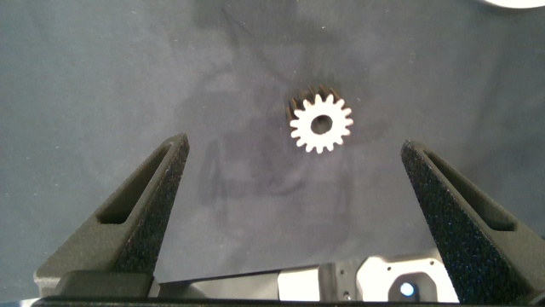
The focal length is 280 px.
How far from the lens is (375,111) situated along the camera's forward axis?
20.7cm

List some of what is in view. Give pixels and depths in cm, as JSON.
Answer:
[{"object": "smaller gear", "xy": [321, 124], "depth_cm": 19.0}]

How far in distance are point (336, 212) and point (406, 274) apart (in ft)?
0.67

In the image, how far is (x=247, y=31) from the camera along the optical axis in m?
0.17

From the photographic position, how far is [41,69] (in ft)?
0.57

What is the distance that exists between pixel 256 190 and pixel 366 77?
0.408 ft

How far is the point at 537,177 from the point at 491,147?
0.226ft

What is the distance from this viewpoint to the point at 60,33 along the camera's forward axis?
165mm

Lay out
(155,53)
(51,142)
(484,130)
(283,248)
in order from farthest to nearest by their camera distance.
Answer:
(283,248), (484,130), (51,142), (155,53)

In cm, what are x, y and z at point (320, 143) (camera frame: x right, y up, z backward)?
(3.3, 0.6, -19.0)

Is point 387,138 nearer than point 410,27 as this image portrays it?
No

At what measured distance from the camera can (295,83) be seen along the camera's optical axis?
19.2 cm

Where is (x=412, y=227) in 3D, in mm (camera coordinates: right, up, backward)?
(140, -74, -274)

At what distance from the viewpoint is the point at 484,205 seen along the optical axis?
87 millimetres

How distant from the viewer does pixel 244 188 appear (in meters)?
0.23

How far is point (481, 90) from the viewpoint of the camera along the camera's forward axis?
0.674 feet

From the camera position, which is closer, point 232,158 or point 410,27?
point 410,27

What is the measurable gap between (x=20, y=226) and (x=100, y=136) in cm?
12.4
